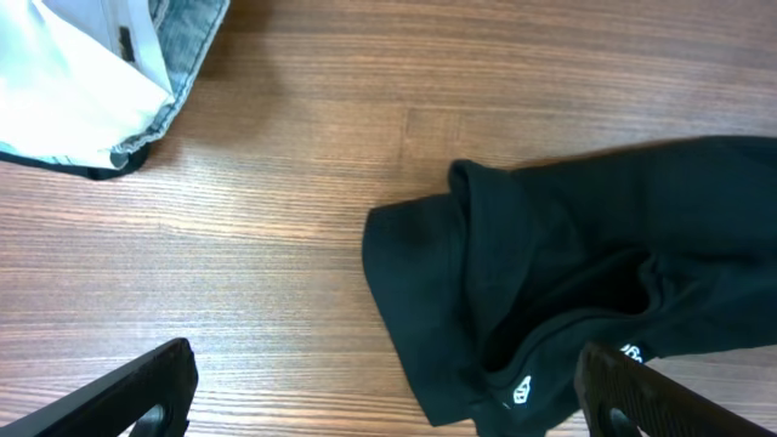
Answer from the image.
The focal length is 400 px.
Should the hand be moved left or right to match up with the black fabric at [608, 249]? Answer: Right
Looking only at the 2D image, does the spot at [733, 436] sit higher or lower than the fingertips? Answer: Lower
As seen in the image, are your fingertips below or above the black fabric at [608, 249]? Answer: Below
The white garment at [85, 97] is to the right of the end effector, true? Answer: Nope
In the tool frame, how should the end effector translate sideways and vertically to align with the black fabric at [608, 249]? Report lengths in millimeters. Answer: Right by 165 millimeters; down by 78 millimeters
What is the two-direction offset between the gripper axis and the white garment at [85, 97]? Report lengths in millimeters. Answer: Left by 116 millimeters; up by 48 millimeters
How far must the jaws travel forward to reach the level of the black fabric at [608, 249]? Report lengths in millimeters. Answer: 185 millimeters
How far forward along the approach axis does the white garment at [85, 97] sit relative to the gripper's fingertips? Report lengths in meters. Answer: 0.084 meters
